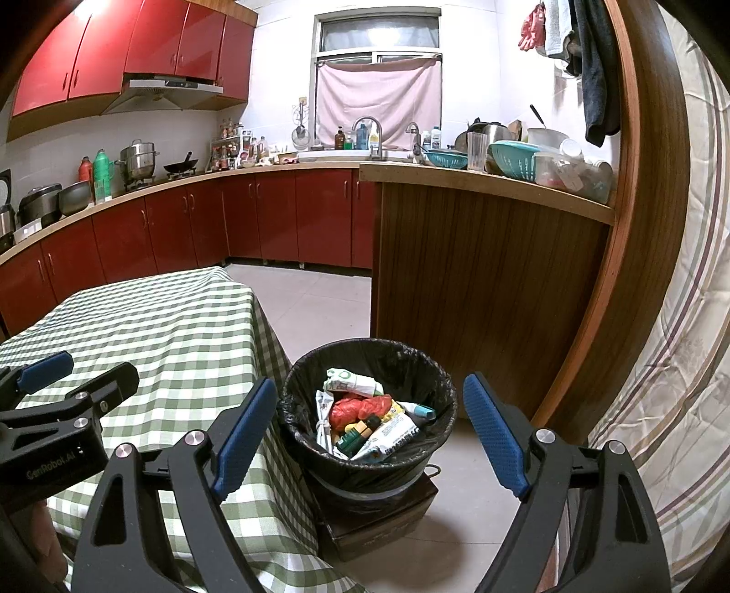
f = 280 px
Point to the bin. If it isn't there, say "NOT_FOUND". -> x=437, y=388
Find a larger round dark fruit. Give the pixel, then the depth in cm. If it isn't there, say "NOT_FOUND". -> NOT_FOUND
